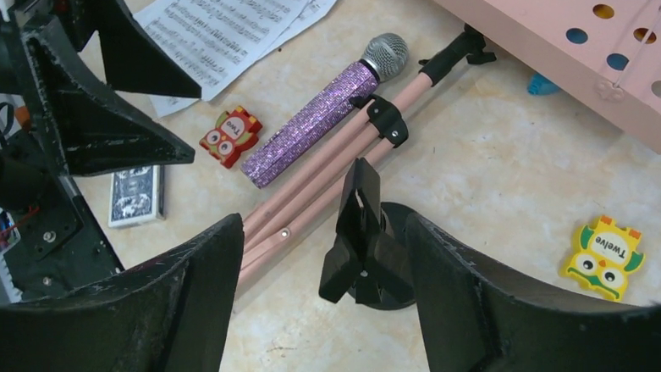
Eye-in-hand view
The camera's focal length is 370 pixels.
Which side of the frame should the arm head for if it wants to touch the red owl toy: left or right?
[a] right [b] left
[b]
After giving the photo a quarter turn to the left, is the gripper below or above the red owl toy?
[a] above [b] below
[a]
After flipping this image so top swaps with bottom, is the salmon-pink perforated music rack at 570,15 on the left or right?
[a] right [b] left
[a]
